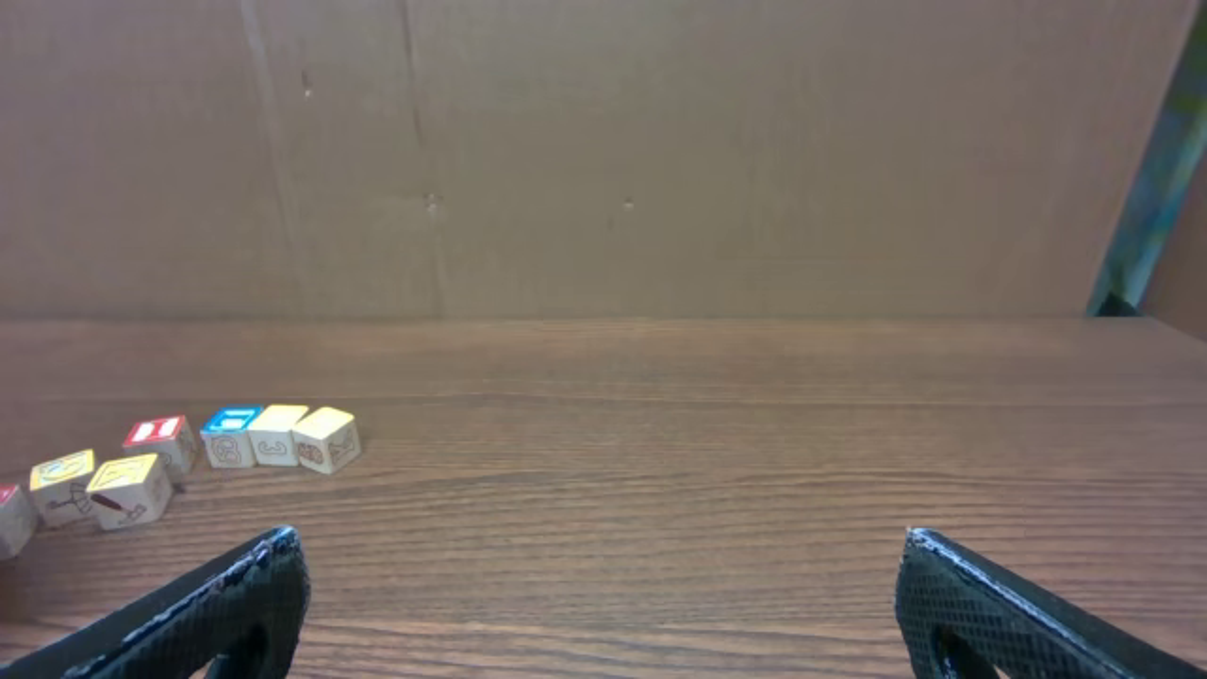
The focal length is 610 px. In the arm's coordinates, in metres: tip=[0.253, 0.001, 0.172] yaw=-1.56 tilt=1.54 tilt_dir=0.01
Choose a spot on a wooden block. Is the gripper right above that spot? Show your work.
Wooden block: pixel (61, 478)
Spot straight below the gripper: below the picture
Error right in the picture ≈ -0.322 m
Error up in the picture ≈ 0.211 m
Picture right, in the arm's axes = (cos(yaw), sin(yaw)) = (cos(-1.56), sin(-1.56)) = (0.011, -1.000)
Picture up, in the arm's axes = (-sin(yaw), cos(yaw)) = (1.000, 0.011)
Move = error right × picture right + error up × picture up = -0.322 × (0.011, -1.000) + 0.211 × (1.000, 0.011) = (0.207, 0.324) m
New position = tip + move = (0.253, 0.001) + (0.207, 0.324) = (0.460, 0.325) m
Length of the move = √(0.207² + 0.324²) = 0.384 m
Lined up (within 0.02 m)? 0.384 ≥ 0.02, so no
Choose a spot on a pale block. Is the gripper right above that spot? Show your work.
Pale block: pixel (132, 483)
Spot straight below the gripper: below the picture
Error right in the picture ≈ -0.278 m
Error up in the picture ≈ 0.208 m
Picture right, in the arm's axes = (cos(yaw), sin(yaw)) = (cos(-1.56), sin(-1.56)) = (0.011, -1.000)
Picture up, in the arm's axes = (-sin(yaw), cos(yaw)) = (1.000, 0.011)
Move = error right × picture right + error up × picture up = -0.278 × (0.011, -1.000) + 0.208 × (1.000, 0.011) = (0.205, 0.280) m
New position = tip + move = (0.253, 0.001) + (0.205, 0.280) = (0.458, 0.281) m
Length of the move = √(0.205² + 0.280²) = 0.347 m
Lined up (within 0.02 m)? 0.347 ≥ 0.02, so no
